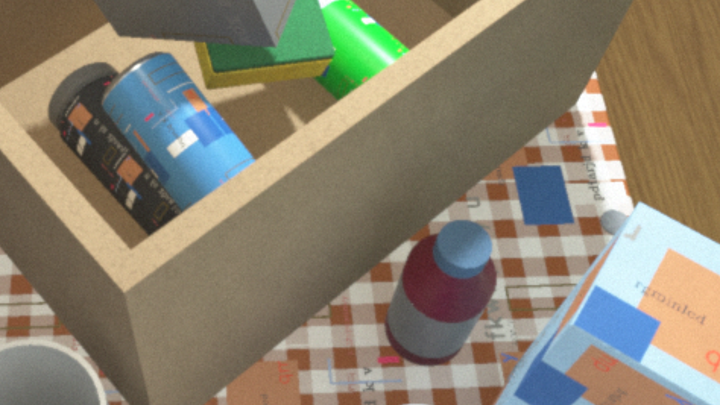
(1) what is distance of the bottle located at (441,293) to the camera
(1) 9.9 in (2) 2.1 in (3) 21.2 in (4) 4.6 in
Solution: 3
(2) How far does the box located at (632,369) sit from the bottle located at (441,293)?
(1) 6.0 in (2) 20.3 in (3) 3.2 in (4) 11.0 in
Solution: 1
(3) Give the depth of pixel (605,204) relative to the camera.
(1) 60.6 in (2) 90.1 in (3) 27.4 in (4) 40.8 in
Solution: 3
